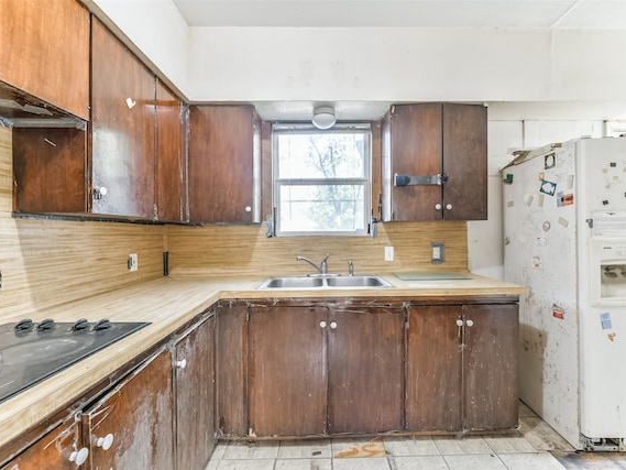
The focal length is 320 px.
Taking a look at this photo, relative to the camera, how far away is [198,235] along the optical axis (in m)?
2.66

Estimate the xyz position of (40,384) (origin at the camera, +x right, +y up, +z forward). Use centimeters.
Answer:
(-65, -36, 79)

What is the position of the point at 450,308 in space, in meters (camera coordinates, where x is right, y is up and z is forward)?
(0.85, -0.45, 1.95)

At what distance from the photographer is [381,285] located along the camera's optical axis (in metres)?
2.23

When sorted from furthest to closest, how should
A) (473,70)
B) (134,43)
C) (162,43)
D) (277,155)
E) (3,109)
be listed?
(277,155) → (473,70) → (162,43) → (134,43) → (3,109)

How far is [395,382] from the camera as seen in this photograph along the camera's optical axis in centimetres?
196

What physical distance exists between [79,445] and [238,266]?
1.79m

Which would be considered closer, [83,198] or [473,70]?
[83,198]

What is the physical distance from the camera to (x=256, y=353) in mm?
1961

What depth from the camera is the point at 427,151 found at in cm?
225

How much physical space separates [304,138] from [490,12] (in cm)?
153

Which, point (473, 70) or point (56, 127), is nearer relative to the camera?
point (56, 127)

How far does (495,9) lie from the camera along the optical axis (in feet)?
6.71

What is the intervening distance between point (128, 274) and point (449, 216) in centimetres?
221

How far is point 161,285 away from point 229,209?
0.68 metres

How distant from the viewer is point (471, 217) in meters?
2.27

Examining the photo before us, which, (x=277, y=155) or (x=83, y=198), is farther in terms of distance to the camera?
(x=277, y=155)

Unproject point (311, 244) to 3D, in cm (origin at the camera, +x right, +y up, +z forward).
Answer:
(0, -8, 265)

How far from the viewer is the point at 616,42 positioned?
222 centimetres

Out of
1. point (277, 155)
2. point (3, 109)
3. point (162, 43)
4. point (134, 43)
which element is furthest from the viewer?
point (277, 155)

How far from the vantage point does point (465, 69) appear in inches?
88.1

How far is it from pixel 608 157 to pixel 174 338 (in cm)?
252

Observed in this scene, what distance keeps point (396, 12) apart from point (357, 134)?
877mm
